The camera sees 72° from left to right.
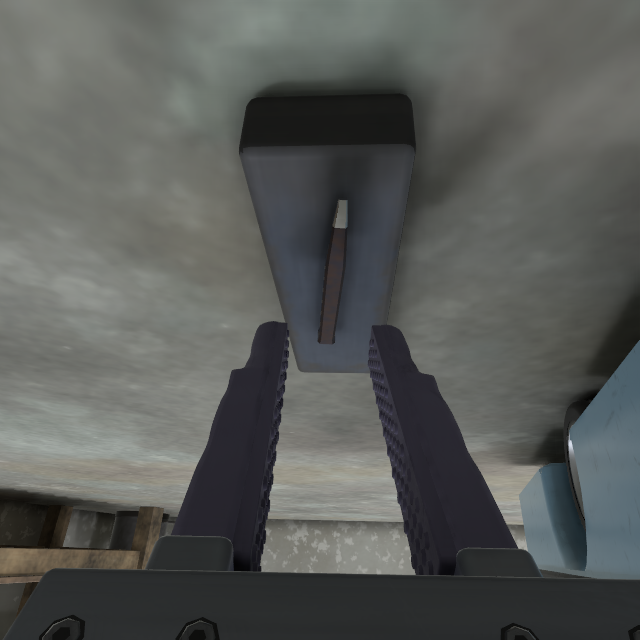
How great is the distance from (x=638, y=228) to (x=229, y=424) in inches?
8.01

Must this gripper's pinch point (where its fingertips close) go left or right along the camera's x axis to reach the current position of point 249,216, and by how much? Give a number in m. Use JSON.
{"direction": "left", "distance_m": 0.036}

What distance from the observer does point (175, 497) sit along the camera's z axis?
141.9 cm

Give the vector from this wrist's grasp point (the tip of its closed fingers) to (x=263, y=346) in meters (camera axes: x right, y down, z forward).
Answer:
(-0.022, 0.000, -0.024)

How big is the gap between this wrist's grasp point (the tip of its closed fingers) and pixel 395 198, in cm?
5.8

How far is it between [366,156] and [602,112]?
0.280 ft

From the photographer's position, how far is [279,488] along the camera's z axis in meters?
1.106

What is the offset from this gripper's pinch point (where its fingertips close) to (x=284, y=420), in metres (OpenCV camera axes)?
(-0.045, 0.110, 0.355)

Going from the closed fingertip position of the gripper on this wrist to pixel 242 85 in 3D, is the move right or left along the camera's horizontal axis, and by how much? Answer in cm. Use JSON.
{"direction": "left", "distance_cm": 2.9}

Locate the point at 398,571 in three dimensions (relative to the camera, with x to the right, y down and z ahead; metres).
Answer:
(0.349, 1.120, 1.967)

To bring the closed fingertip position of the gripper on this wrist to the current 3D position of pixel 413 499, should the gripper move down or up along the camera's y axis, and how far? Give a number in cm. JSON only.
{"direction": "down", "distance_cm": 2.7}

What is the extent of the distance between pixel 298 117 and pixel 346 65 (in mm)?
22

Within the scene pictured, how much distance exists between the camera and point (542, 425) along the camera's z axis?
19.65 inches

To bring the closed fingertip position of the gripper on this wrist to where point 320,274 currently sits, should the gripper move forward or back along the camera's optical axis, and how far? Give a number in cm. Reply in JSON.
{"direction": "forward", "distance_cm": 2.6}

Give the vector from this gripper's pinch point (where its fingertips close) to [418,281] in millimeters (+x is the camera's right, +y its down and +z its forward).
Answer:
(52, -30, 79)

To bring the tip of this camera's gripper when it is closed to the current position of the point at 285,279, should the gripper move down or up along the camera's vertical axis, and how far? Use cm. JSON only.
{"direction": "up", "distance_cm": 2.7}

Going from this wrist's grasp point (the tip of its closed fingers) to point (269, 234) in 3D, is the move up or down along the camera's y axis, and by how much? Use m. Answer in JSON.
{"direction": "up", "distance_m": 0.042}

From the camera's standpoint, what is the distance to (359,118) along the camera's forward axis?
0.139 m

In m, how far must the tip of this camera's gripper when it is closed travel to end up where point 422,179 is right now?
0.077

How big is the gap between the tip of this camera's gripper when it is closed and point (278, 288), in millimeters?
51
